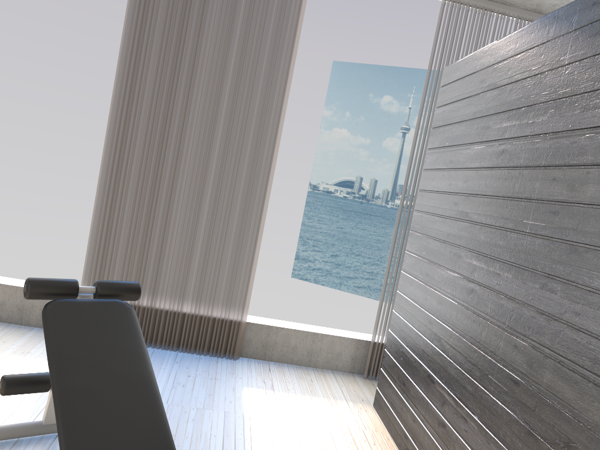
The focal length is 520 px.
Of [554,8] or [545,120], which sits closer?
[545,120]

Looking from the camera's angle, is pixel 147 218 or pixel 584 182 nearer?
pixel 584 182

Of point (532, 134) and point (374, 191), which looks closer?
point (532, 134)

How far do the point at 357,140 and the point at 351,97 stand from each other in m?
2.89

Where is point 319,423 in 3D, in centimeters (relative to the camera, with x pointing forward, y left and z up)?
(290, -11, -111)

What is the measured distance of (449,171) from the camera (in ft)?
9.08

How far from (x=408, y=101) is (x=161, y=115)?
3073 cm

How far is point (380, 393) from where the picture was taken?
3198 millimetres

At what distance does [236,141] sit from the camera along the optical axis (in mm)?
3479

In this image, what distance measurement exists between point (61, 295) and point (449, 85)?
7.55 feet

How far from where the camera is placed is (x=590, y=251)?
1.60 meters

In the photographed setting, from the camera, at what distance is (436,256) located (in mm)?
2742

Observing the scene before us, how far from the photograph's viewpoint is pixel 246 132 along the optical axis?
349 centimetres

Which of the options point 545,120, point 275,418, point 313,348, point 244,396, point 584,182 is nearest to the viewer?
point 584,182

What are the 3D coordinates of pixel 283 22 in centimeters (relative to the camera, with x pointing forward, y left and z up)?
(344, 11, 134)

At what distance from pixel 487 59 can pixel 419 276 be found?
119 centimetres

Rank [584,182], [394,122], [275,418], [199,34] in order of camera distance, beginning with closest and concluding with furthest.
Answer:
[584,182]
[275,418]
[199,34]
[394,122]

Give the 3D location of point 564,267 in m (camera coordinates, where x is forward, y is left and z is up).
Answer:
(1.71, -0.87, -0.14)

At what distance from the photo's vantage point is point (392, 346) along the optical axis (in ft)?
10.3

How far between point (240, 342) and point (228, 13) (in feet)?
7.29

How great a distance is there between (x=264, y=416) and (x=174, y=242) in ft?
4.34

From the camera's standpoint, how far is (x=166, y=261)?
3.50 m

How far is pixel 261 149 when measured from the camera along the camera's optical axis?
350 cm
